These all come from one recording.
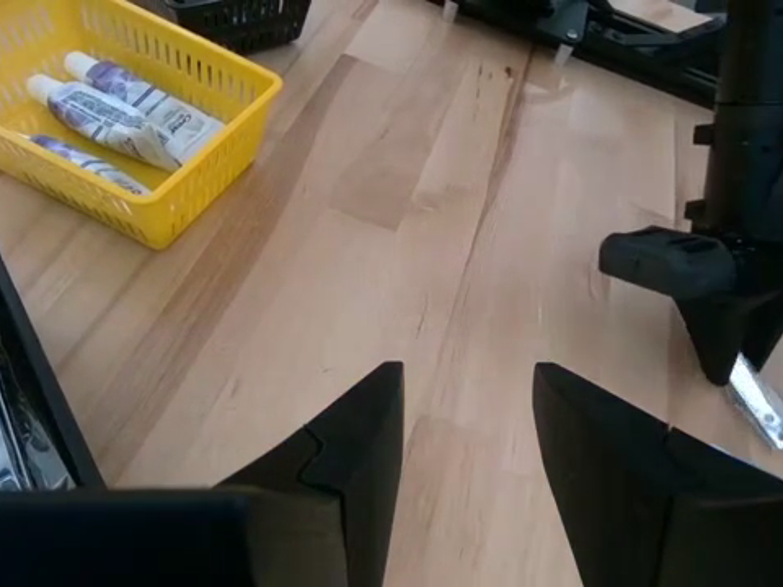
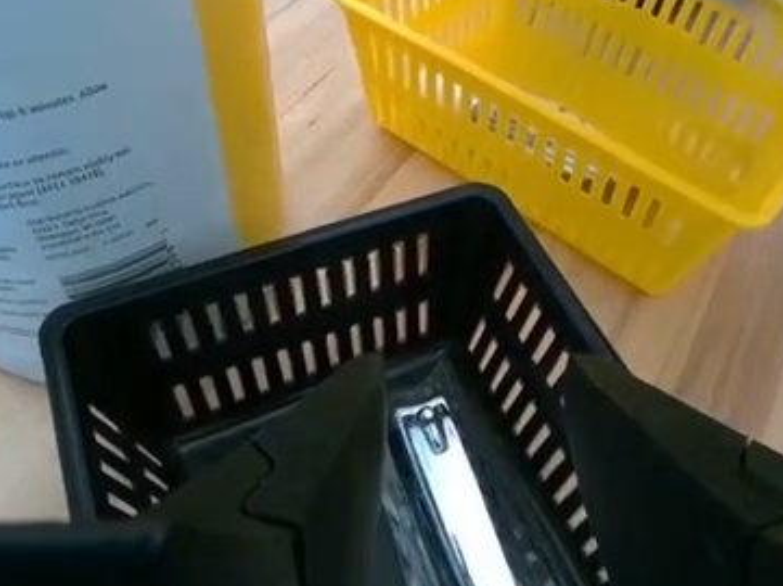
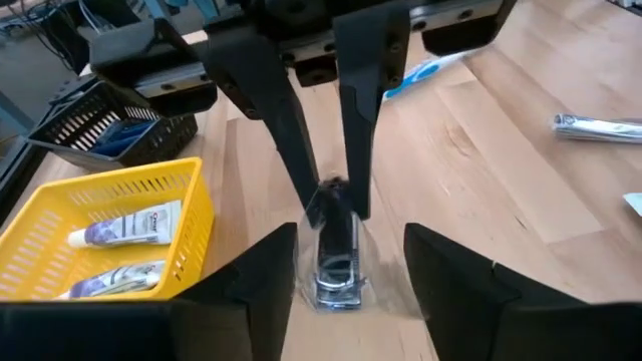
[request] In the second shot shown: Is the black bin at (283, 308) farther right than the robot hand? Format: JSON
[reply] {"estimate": false}
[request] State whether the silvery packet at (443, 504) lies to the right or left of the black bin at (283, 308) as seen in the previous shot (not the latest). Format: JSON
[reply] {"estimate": "right"}
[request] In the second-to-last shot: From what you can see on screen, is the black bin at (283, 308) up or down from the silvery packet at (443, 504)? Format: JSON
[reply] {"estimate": "up"}
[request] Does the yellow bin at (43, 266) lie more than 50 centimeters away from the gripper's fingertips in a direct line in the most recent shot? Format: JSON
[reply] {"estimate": false}
